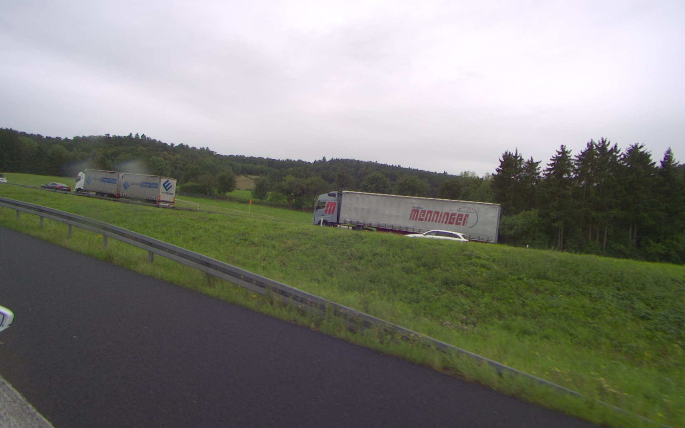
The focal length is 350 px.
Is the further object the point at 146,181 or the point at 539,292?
the point at 146,181

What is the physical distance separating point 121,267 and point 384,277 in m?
5.90

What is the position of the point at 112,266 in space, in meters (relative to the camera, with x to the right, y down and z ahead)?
(-4.82, 0.87, 7.32)

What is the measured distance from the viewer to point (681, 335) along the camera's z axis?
21.0 ft

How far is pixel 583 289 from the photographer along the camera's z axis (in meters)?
8.16

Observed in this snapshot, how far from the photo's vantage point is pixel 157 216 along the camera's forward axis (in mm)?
15926

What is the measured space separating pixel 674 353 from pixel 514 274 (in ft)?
11.0

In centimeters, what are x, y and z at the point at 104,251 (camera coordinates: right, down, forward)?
(-560, 64, 823)

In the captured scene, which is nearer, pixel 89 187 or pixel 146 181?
pixel 146 181

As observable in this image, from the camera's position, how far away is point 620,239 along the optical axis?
4975 cm

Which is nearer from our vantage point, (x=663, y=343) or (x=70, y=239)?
(x=663, y=343)

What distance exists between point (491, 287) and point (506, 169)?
59908 mm

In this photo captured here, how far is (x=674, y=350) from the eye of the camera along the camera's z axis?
236 inches

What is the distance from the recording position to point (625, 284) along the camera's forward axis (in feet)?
26.9

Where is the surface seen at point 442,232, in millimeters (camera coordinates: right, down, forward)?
(7193, 655, 25798)

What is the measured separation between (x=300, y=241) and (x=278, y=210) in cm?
5910

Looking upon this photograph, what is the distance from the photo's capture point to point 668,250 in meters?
49.6

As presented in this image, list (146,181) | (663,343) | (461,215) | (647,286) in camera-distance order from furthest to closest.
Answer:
(146,181)
(461,215)
(647,286)
(663,343)

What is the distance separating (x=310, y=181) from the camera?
3120 inches

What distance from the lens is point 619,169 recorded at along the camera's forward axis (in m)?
50.9

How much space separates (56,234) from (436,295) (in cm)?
1061

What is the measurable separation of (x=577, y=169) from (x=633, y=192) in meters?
9.65

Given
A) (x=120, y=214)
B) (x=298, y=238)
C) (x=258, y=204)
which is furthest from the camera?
(x=258, y=204)
